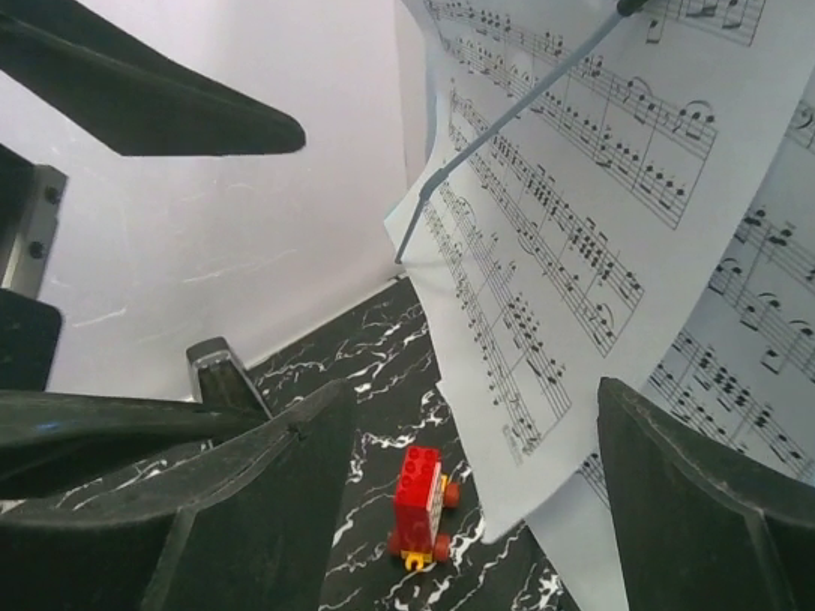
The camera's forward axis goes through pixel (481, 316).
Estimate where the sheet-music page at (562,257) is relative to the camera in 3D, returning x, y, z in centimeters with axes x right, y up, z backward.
(2.5, 1.9, -18.5)

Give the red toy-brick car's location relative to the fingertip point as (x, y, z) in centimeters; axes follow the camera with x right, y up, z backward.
(-5.1, -14.5, -40.4)

